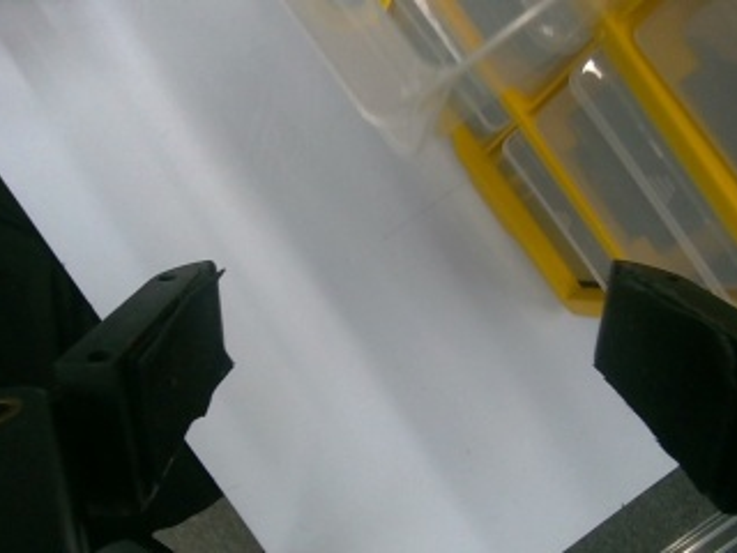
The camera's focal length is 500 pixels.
**Question:** Estimate the camera's range to the drawer at pixel [390, 70].
**Answer:** 15.2 inches

**Question:** closer to camera: point [671, 397] or point [558, 199]?
**Answer:** point [671, 397]

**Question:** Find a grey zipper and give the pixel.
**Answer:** grey zipper not found

**Question:** How far is point [252, 157] from me, looking through this camera?
**Answer:** 15.2 inches

